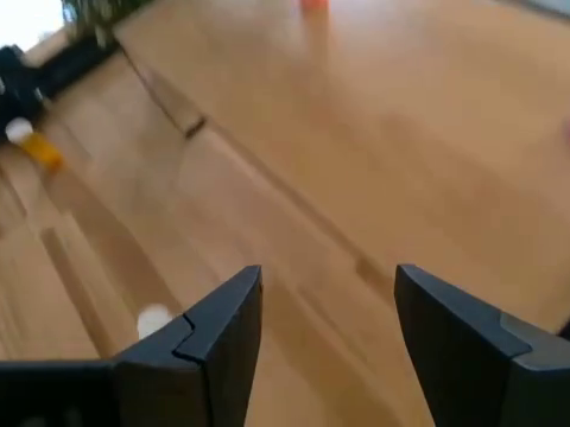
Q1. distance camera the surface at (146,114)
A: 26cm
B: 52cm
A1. B

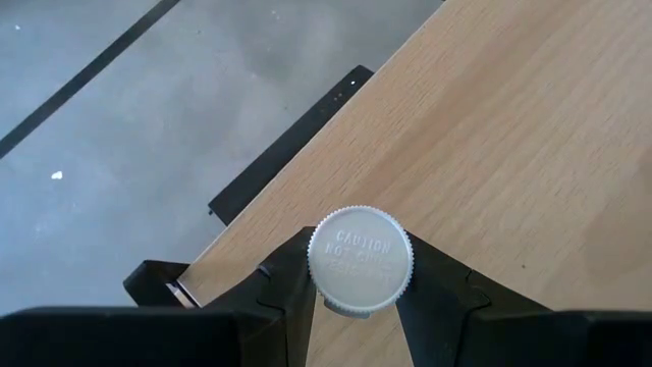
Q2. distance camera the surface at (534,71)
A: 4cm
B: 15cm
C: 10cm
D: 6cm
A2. B

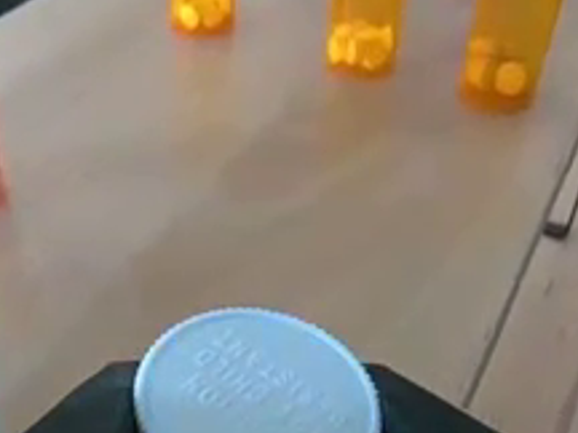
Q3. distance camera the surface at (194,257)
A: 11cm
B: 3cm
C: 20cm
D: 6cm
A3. C

